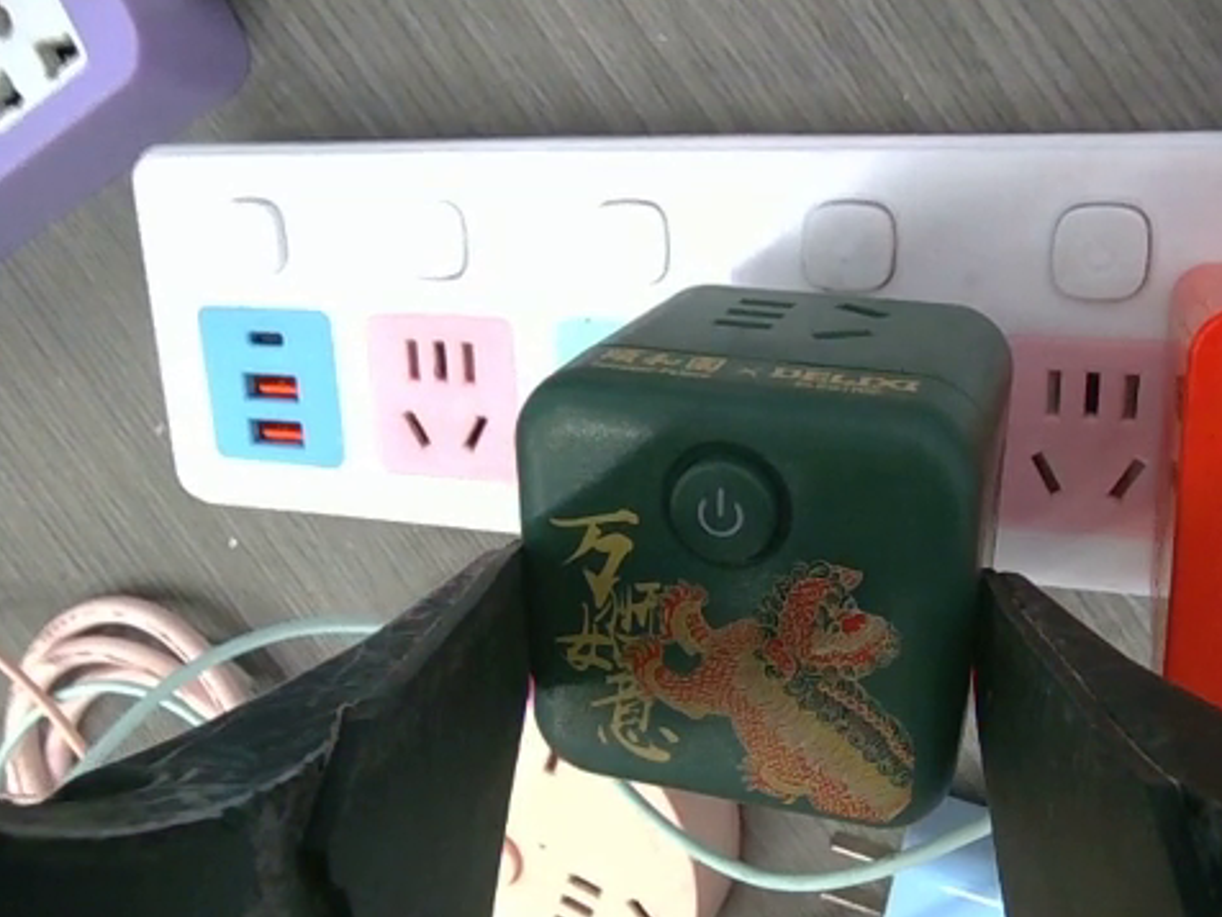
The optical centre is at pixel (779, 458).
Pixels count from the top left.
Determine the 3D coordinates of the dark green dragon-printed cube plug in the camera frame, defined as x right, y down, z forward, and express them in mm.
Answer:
(-2, -2, 126)
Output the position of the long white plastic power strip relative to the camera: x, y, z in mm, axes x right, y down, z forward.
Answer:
(45, -38, 183)
